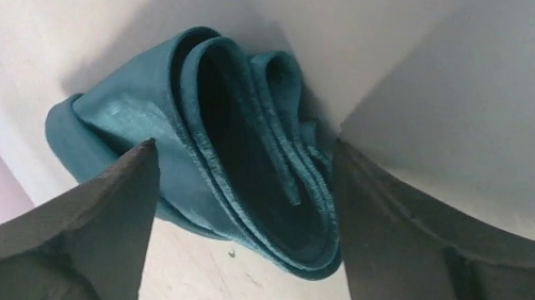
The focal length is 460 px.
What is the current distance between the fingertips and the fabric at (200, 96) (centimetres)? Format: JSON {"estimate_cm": 2.3}
